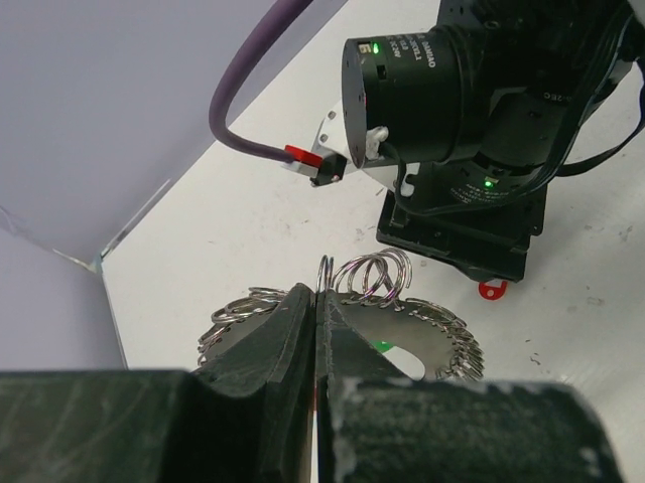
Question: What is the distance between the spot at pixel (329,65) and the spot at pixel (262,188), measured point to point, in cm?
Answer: Somewhere around 21.8 centimeters.

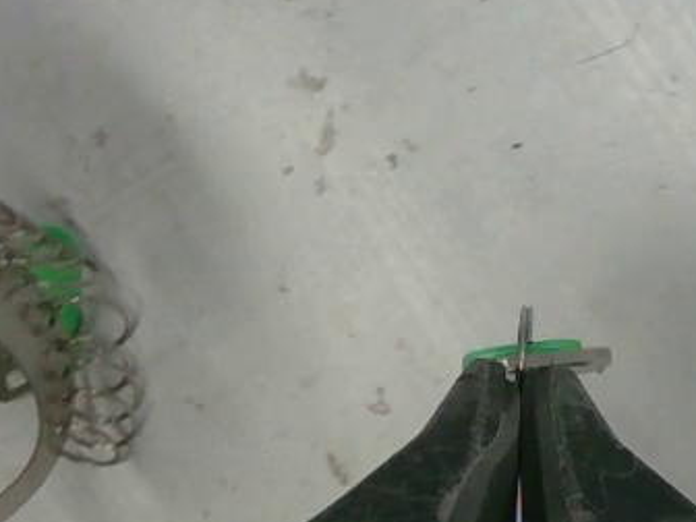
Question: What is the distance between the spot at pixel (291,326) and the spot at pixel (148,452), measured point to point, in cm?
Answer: Somewhere around 6.2 centimeters.

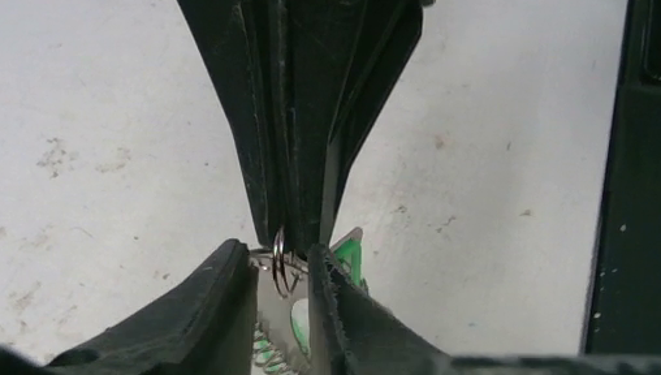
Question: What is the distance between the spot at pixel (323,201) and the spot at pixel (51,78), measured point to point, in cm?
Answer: Somewhere around 37.5 centimeters.

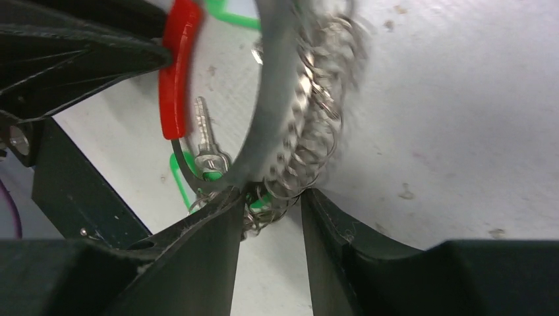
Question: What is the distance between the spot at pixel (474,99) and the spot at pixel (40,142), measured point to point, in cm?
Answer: Somewhere around 34.9 centimeters.

